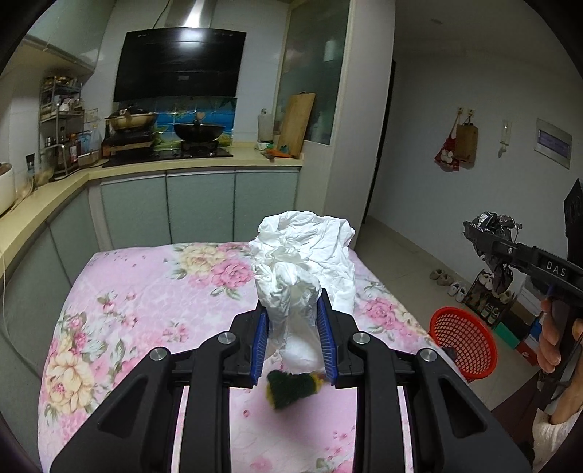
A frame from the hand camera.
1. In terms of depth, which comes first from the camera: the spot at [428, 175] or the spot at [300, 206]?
the spot at [300, 206]
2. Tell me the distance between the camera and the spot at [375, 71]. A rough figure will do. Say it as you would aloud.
eighty-four centimetres
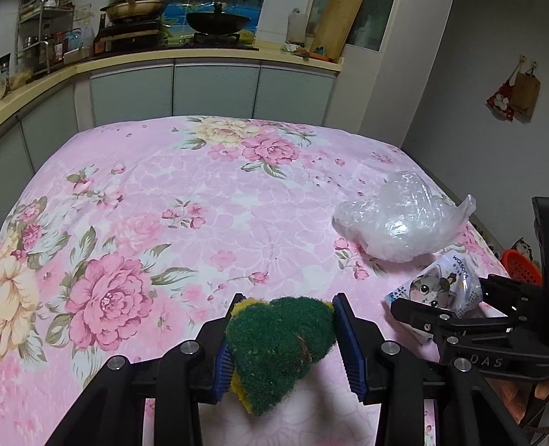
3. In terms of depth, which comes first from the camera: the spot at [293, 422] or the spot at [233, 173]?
the spot at [293, 422]
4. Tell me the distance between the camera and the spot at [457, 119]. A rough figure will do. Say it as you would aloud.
one hundred sixty-two centimetres
